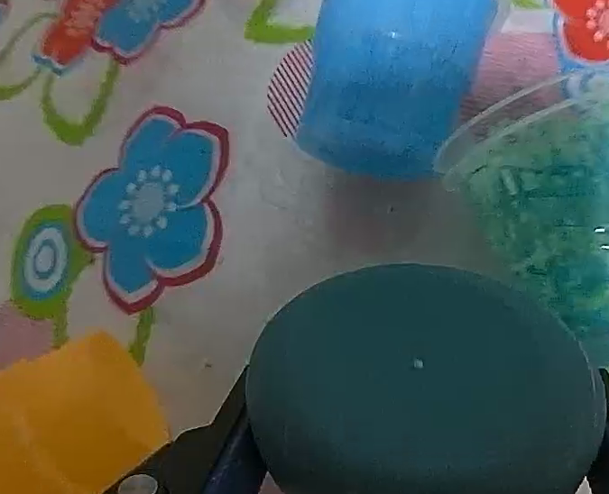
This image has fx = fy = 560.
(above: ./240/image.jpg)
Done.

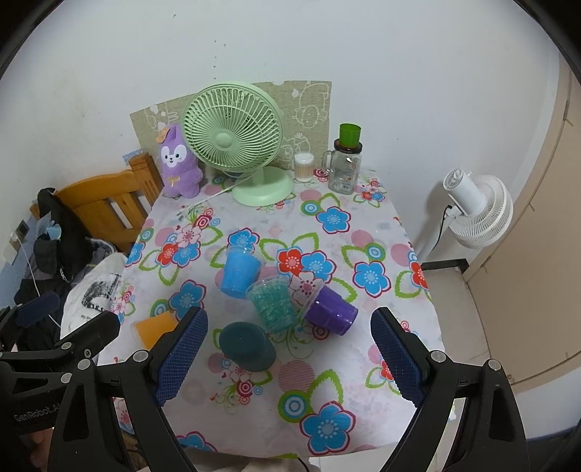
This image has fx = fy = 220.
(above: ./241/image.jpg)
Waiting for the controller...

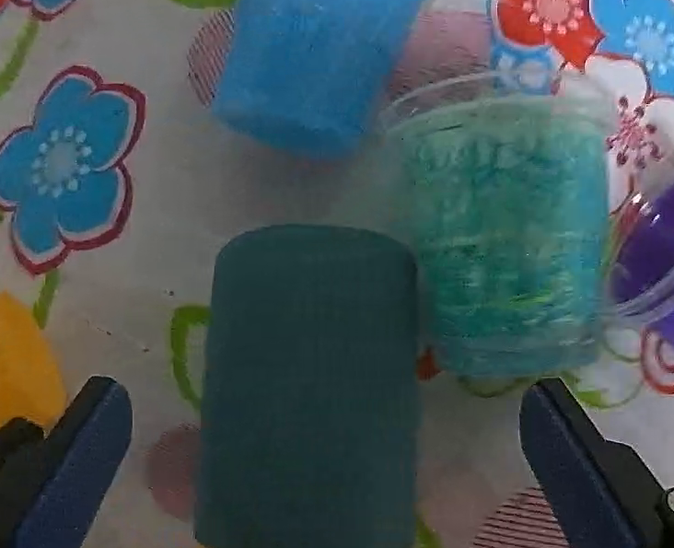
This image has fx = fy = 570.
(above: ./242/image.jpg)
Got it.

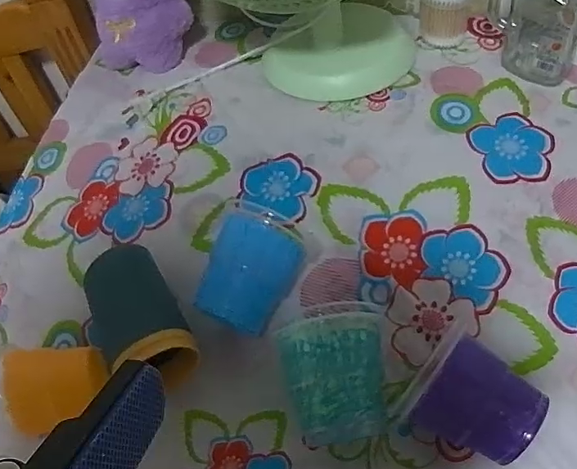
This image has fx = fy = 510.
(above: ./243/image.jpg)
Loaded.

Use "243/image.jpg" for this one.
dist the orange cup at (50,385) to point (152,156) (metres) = 0.265
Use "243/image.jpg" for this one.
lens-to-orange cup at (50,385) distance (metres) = 0.324
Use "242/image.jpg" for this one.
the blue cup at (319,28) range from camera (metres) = 0.165
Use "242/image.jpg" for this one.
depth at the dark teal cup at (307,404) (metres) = 0.147
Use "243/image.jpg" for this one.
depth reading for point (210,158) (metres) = 0.490
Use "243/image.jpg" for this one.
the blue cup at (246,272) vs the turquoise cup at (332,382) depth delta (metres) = 0.057
